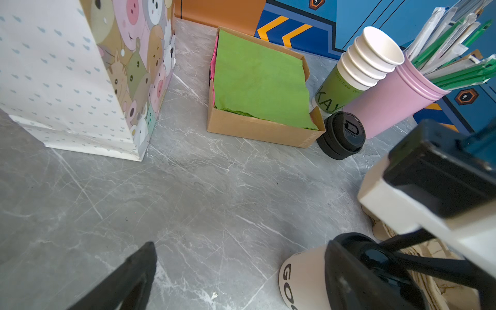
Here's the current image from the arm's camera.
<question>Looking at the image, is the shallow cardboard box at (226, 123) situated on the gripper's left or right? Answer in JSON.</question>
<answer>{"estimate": "left"}</answer>
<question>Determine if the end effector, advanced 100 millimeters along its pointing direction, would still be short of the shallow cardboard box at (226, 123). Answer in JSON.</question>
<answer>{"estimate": true}</answer>
